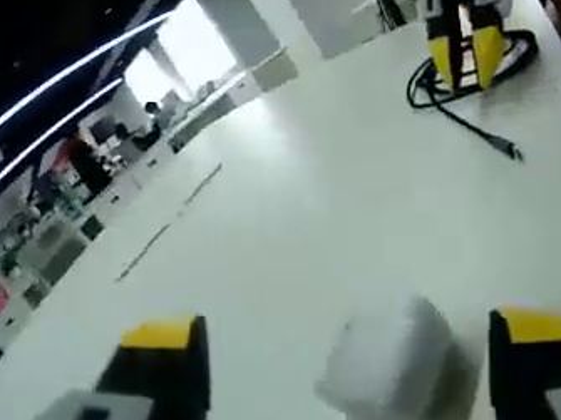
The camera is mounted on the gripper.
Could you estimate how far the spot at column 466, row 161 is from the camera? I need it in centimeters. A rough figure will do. 22
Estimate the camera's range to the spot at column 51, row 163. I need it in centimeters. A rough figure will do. 501
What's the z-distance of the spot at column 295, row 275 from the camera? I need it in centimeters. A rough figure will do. 25
